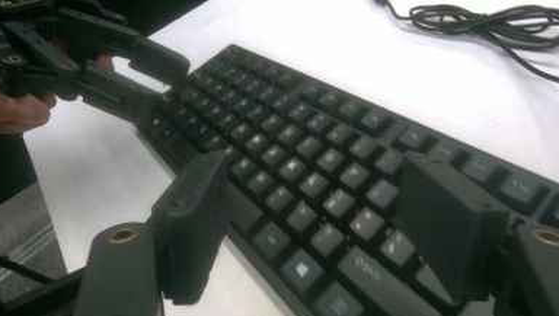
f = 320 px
What's the camera depth reading for the point at (294,21) in inches? Use a full sentence.
=> The camera sees the point at (294,21) at a depth of 14.3 inches.
What's the camera depth reading for the point at (537,241) in inches? Use a full sentence.
=> The camera sees the point at (537,241) at a depth of 2.4 inches.
What's the camera depth reading for the point at (73,80) in inches? Use a full sentence.
=> The camera sees the point at (73,80) at a depth of 6.7 inches.
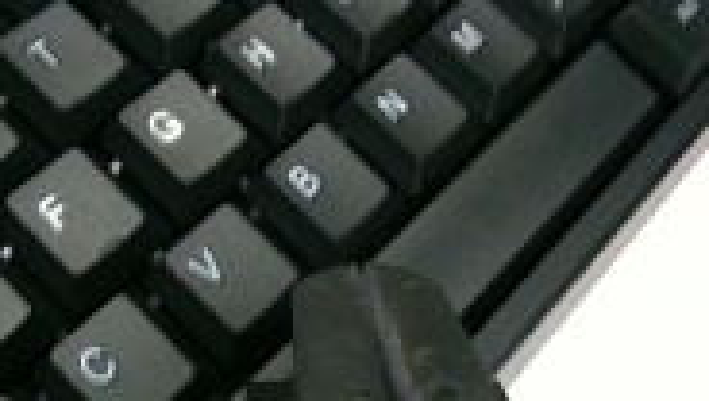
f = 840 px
What's the camera depth reading for the point at (445,163) in inches? Use a full sentence.
=> The camera sees the point at (445,163) at a depth of 5.0 inches.
What's the camera depth reading for the point at (210,144) in inches? Use a full sentence.
=> The camera sees the point at (210,144) at a depth of 4.5 inches.
What's the camera depth reading for the point at (25,302) in inches? Use a full sentence.
=> The camera sees the point at (25,302) at a depth of 3.9 inches.
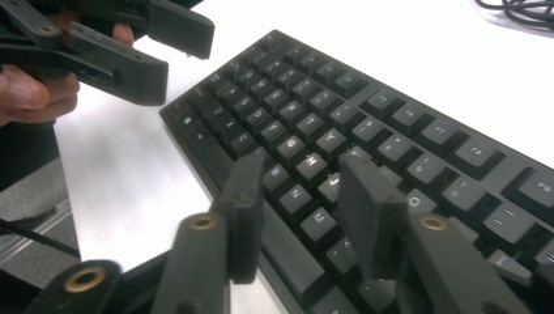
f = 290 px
What's the camera depth reading for the point at (508,237) in inches? Use a full sentence.
=> The camera sees the point at (508,237) at a depth of 4.3 inches.
What's the camera depth reading for the point at (178,64) in inches? Use a full sentence.
=> The camera sees the point at (178,64) at a depth of 12.0 inches.
What's the camera depth reading for the point at (409,189) in inches? Use a full sentence.
=> The camera sees the point at (409,189) at a depth of 5.4 inches.
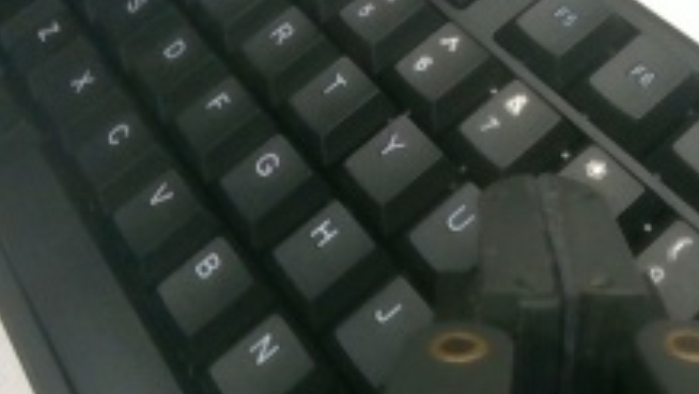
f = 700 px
What's the camera depth reading for the point at (630,331) in inches? Use a full sentence.
=> The camera sees the point at (630,331) at a depth of 2.7 inches.
What's the camera depth reading for the point at (27,110) in inches? Use a full sentence.
=> The camera sees the point at (27,110) at a depth of 6.4 inches.
What's the camera depth reading for the point at (351,123) in inches? Use a full sentence.
=> The camera sees the point at (351,123) at a depth of 5.1 inches.
